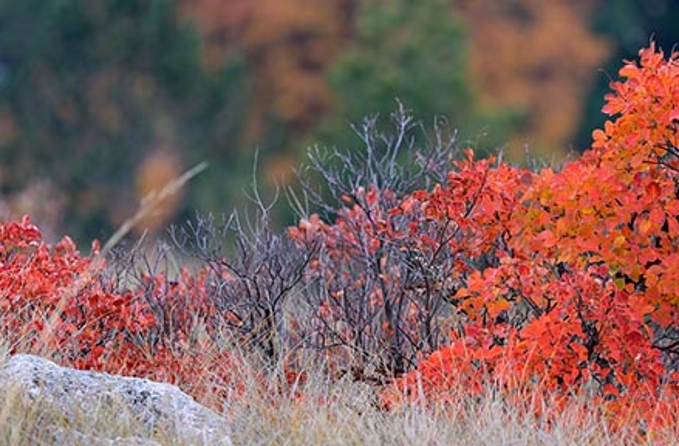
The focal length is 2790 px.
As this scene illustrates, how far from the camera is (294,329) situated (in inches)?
471

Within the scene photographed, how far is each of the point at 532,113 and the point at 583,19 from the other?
3.12 metres

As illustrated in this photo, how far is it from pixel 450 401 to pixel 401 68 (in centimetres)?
3067

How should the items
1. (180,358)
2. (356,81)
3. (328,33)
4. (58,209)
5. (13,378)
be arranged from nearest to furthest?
(13,378)
(180,358)
(58,209)
(356,81)
(328,33)

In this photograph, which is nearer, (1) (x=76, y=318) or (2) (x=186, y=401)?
(2) (x=186, y=401)

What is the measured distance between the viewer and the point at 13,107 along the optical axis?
39.7m

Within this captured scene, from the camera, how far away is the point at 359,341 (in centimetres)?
1155

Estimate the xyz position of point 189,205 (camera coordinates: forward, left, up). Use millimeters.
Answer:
(39909, 2143, 255)

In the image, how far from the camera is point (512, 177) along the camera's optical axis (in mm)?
11123

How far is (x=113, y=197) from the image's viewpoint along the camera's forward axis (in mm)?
35679

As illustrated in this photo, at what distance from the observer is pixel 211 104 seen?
125 ft

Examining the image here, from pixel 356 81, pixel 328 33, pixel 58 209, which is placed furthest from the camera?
pixel 328 33

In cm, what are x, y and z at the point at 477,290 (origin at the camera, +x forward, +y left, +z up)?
(1093, -54, -26)

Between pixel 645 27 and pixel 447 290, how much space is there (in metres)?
40.2

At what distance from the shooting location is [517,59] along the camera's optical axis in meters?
48.8

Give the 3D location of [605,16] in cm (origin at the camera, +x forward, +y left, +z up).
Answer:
(5033, -482, 374)

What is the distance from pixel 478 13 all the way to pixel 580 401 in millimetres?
40517

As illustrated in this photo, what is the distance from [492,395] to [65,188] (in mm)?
25930

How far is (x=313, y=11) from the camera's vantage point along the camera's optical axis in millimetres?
49940

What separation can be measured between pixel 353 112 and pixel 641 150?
28.1m

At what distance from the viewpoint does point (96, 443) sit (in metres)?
8.66

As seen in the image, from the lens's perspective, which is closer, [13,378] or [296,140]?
[13,378]

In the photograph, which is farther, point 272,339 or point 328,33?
point 328,33
